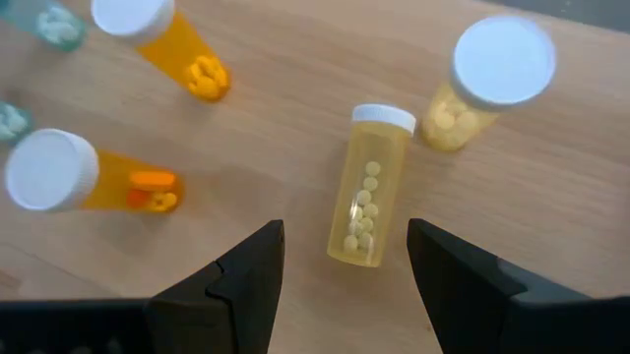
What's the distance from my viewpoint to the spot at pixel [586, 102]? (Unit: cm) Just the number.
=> 14
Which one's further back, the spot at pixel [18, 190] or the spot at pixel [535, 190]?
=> spot at pixel [535, 190]
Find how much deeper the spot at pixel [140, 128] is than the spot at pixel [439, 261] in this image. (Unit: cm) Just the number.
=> 8
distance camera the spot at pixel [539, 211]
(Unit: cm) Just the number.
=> 14
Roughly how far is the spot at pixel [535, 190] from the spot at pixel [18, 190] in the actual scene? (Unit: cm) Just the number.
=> 19
